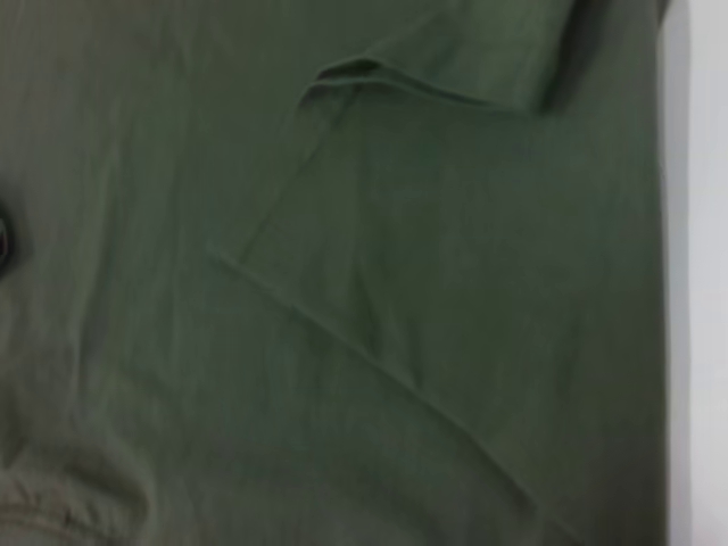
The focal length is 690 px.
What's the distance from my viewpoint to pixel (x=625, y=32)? About 23.0 centimeters from the camera.
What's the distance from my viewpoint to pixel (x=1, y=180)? About 38.9 centimeters from the camera.
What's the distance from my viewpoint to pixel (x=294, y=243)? About 28.0 centimeters from the camera.
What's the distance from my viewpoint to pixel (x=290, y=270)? About 27.8 centimeters from the camera.
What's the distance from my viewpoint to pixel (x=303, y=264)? About 27.5 centimeters from the camera.
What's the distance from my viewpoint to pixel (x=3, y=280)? About 36.5 centimeters from the camera.
